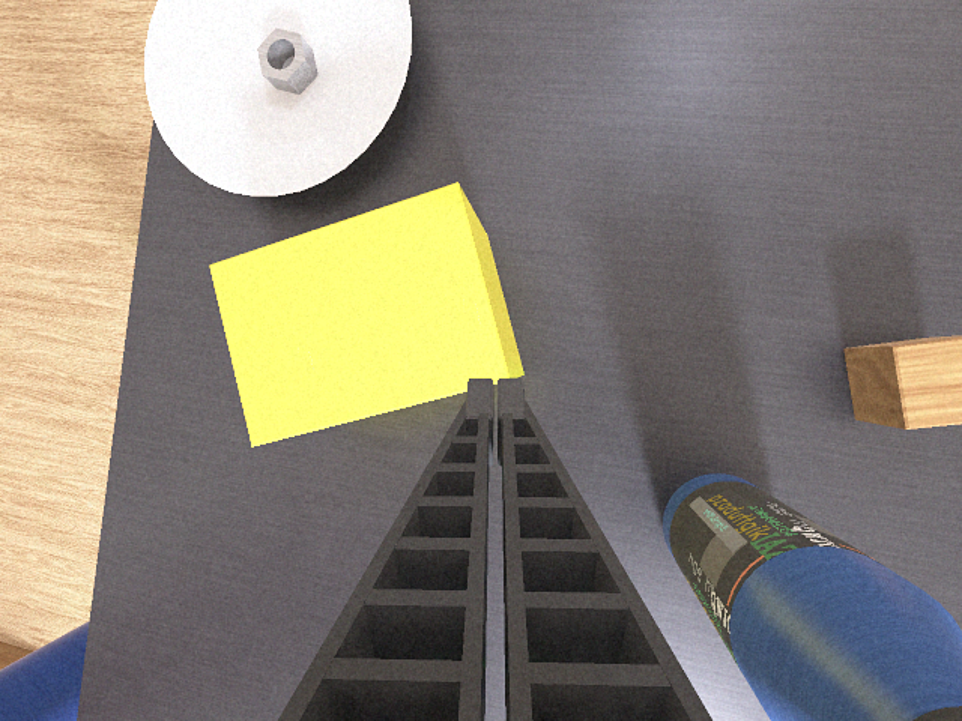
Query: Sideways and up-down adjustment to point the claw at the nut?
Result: Left by 4.7 inches / up by 3.7 inches.
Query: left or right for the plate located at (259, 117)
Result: Left.
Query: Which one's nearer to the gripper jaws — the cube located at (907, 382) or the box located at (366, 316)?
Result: The box.
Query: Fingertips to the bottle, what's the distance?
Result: 3.8 inches.
